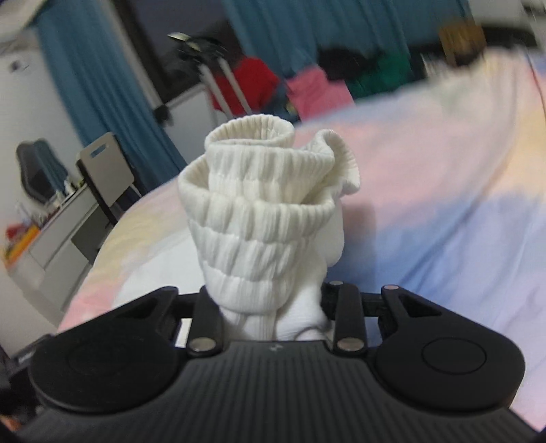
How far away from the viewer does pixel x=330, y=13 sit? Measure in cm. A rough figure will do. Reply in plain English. In camera coordinates, pixel x=330, y=13 has a depth of 121 cm.
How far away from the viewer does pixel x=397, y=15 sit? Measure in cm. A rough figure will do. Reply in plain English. In camera coordinates, pixel x=397, y=15 has a depth of 113 cm.
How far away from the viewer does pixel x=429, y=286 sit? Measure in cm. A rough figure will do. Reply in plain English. In camera coordinates, pixel x=429, y=286 has a depth of 18 cm.
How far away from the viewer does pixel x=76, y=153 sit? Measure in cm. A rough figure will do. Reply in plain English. In camera coordinates, pixel x=76, y=153 has a depth of 163 cm.
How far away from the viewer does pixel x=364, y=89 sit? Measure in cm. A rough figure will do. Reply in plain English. In camera coordinates, pixel x=364, y=89 has a depth of 108 cm.
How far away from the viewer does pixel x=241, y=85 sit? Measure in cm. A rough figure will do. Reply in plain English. In camera coordinates, pixel x=241, y=85 has a depth of 123 cm.
